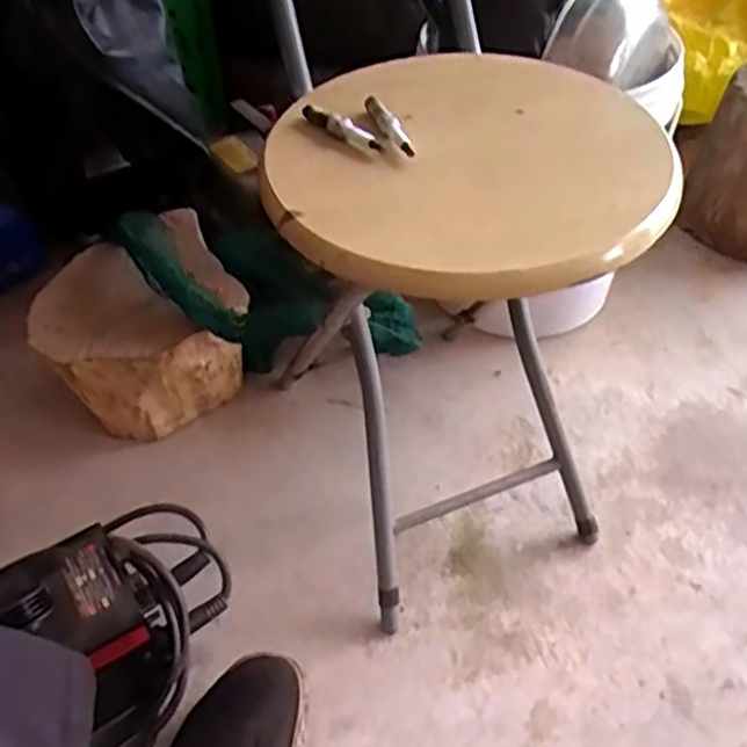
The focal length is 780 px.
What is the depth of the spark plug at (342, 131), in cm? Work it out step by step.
Opposite edges: (303, 107), (383, 149)
True size ~ 6.5 cm
Apparent size = sqrt((383 - 303)**2 + (149 - 107)**2) = 90 px
Depth = focal length * true size / apparent size = 780 * 6.5 / 90 = 56.3 cm
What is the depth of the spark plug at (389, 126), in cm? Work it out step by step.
Opposite edges: (364, 100), (415, 154)
True size ~ 5.3 cm
Apparent size = sqrt((415 - 364)**2 + (154 - 100)**2) = 74 px
Depth = focal length * true size / apparent size = 780 * 5.3 / 74 = 55.9 cm
